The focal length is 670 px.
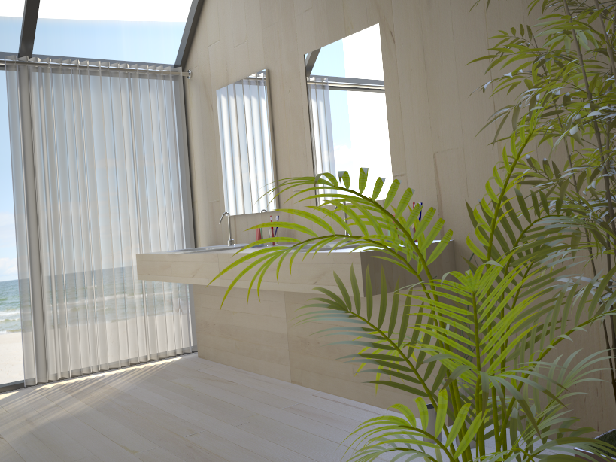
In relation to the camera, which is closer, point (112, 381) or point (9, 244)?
point (112, 381)

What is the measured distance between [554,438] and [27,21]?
3.82 m

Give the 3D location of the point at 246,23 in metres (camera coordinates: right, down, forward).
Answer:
(-0.40, -1.33, 4.21)

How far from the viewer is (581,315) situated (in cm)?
242

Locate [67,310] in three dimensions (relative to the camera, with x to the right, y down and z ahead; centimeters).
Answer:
(-156, 51, 444)

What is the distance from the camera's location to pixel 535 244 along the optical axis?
135 cm

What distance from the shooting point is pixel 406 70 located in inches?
120

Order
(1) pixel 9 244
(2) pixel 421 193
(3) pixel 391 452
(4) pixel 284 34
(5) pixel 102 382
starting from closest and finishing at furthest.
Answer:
1. (3) pixel 391 452
2. (2) pixel 421 193
3. (4) pixel 284 34
4. (5) pixel 102 382
5. (1) pixel 9 244

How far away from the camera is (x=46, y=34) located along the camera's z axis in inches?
548

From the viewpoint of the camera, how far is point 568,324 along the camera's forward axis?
8.12ft

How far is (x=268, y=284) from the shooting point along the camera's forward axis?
10.5 ft

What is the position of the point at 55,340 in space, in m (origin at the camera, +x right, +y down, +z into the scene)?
(-1.60, 0.69, 4.35)

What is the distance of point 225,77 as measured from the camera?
177 inches

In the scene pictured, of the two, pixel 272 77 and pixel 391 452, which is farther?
pixel 272 77

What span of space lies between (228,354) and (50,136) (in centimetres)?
184

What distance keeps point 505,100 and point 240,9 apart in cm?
225

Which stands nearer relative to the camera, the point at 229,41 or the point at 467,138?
the point at 467,138

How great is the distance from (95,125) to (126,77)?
40 cm

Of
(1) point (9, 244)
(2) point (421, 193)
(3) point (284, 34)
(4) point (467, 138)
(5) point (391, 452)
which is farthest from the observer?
(1) point (9, 244)

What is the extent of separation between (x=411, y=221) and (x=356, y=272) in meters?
1.41

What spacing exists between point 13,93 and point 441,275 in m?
2.99

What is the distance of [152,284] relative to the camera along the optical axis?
4708 mm

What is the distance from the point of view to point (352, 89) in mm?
3397
